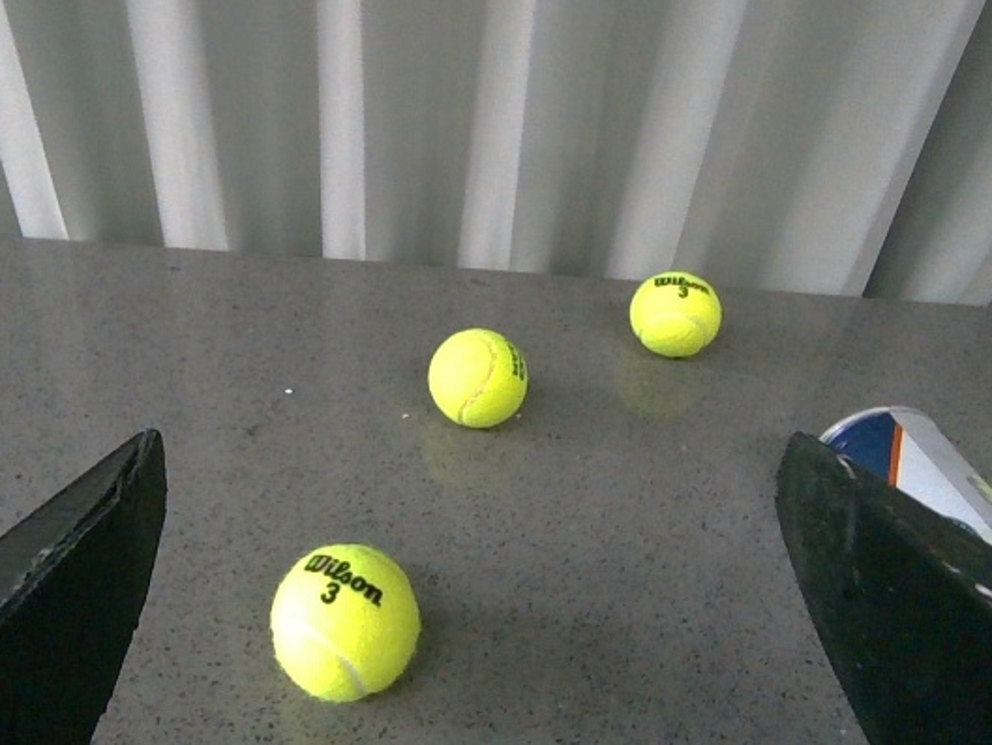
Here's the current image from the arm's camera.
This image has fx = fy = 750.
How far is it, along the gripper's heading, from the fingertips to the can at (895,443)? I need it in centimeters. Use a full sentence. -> Along where the gripper points, the separation between its tips and the can at (895,443) is 19.7 cm.
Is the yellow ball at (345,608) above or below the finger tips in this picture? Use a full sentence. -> In the picture, the yellow ball at (345,608) is below the finger tips.
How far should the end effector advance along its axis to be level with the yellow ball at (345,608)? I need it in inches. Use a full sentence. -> To be level with the yellow ball at (345,608), the gripper must still advance 5.4 in.
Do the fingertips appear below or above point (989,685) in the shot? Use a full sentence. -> The fingertips appear above point (989,685) in the shot.
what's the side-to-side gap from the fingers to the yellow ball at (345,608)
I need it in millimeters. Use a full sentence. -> Laterally, the yellow ball at (345,608) lies away from the gripper tips by 31 mm left.
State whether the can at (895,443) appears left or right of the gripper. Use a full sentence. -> To grasp the can at (895,443), the jaws have to slide right.
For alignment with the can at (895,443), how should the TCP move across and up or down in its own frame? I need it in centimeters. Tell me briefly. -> Move the gripper 23.0 cm right and 16.6 cm down.
